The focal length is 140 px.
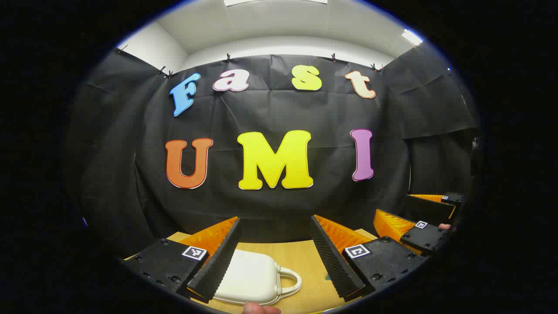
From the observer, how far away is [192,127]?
0.612m

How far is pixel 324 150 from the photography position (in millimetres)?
615

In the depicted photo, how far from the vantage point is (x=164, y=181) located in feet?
1.841

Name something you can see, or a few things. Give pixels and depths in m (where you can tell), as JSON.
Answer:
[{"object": "small white suitcase", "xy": [253, 277]}, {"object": "wooden table", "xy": [301, 257], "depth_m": 0.447}]

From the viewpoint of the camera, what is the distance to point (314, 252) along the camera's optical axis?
1.552 ft

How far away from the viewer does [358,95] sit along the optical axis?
0.666 meters

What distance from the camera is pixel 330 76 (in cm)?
68.3

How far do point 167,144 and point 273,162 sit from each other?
2.006ft

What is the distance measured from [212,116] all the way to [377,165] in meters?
0.927

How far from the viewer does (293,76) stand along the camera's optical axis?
0.670 m

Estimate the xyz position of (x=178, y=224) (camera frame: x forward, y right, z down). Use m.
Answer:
(0.548, -0.569, 0.428)

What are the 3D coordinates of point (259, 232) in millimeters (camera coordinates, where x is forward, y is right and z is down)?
(577, -90, 403)

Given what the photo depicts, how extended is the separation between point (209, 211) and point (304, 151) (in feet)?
1.833

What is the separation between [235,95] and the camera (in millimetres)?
630

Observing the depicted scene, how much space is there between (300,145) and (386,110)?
669mm
